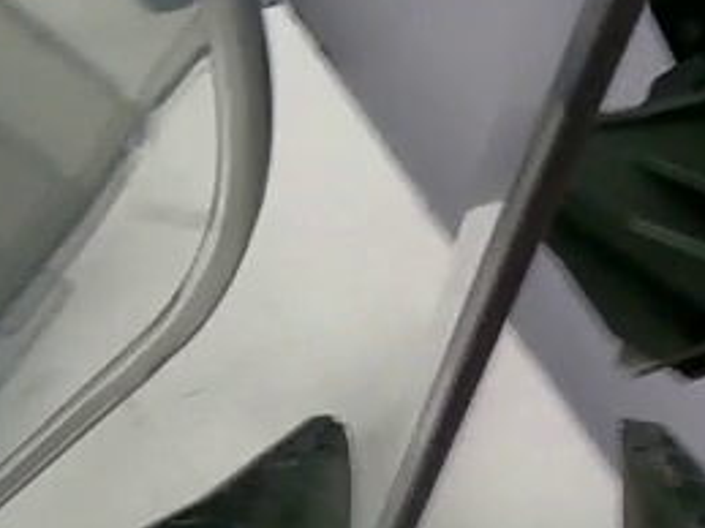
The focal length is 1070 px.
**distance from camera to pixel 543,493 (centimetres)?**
59.3

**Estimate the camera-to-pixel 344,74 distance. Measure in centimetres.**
76.2

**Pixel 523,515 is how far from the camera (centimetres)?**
57.1

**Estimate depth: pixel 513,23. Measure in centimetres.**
68.3

